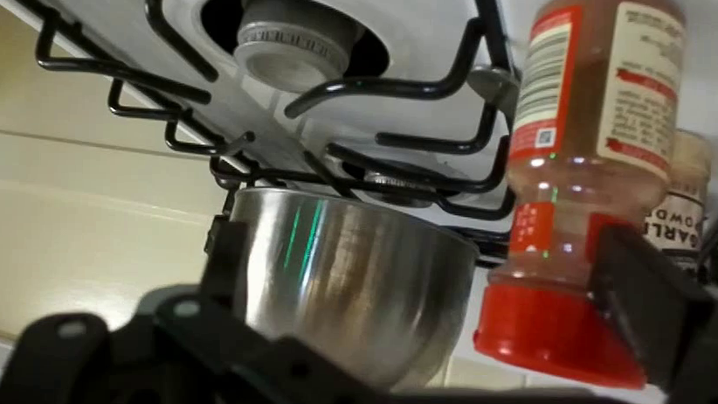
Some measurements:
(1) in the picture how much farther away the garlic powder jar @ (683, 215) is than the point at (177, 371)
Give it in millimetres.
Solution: About 161 mm.
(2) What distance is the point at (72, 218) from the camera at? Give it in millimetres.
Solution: About 1160 mm.
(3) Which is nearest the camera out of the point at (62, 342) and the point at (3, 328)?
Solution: The point at (62, 342).
